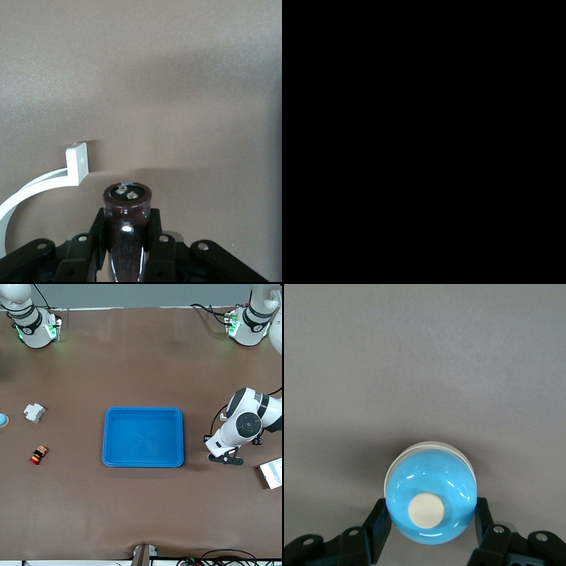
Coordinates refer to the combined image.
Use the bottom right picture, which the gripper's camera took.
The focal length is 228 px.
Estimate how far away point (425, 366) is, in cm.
16.1
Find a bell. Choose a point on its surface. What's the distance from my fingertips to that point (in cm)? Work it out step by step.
Where the fingertips would meet: at (431, 508), depth: about 16.4 cm
Bell: at (431, 500), depth: about 12.5 cm
Ahead = object depth - fingertip depth = 12.5 - 16.4 = -3.9 cm
Right of the fingertips: about 0.2 cm
Down from the fingertips: about -1.9 cm
Distance = sqrt(ahead^2 + right^2 + down^2) = sqrt((-3.9)^2 + 0.2^2 + (-1.9)^2) = 4.3 cm
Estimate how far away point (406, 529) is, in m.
0.132
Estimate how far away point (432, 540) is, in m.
0.134
